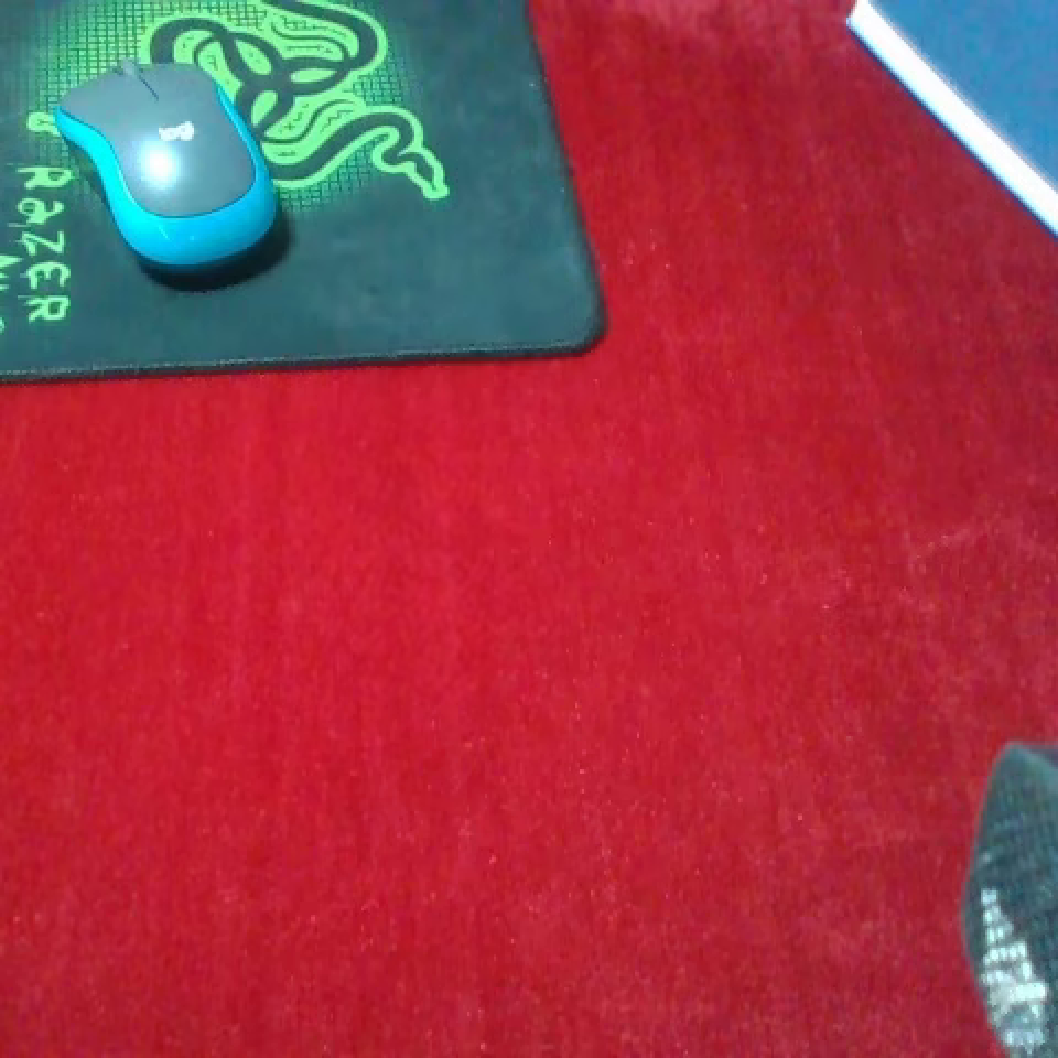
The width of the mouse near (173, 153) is 5 cm.
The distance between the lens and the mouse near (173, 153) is 43 cm.
